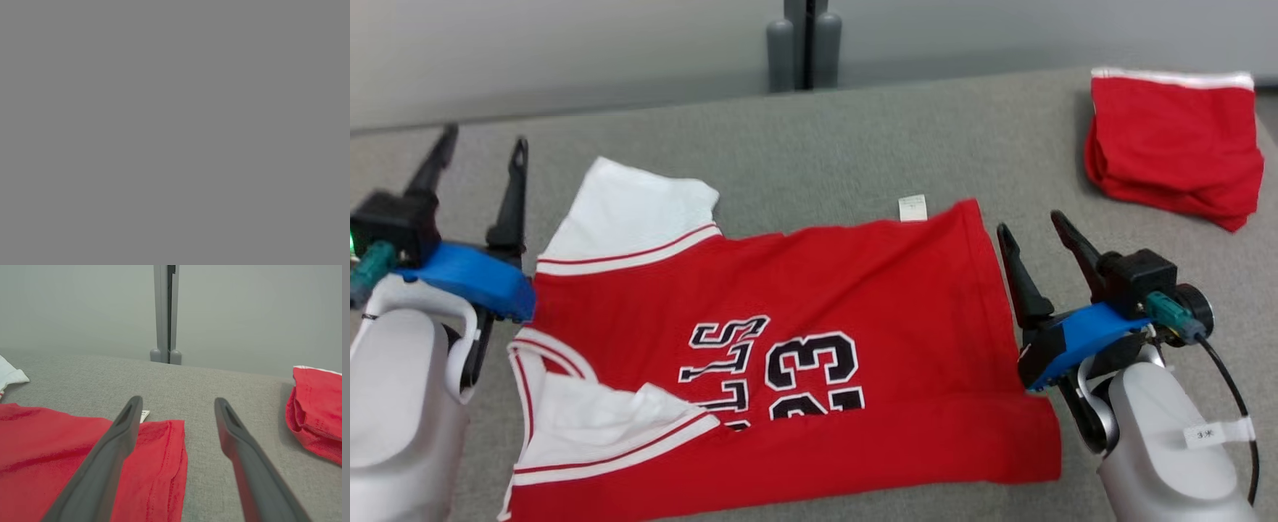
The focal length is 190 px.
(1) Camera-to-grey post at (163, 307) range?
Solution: 21.6 inches
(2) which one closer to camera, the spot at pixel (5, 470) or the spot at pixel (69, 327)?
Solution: The spot at pixel (5, 470)
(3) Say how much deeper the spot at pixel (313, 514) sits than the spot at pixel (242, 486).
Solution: 3.2 inches
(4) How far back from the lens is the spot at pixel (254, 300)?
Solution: 19.1 inches
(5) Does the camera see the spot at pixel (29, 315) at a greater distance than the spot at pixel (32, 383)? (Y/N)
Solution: Y
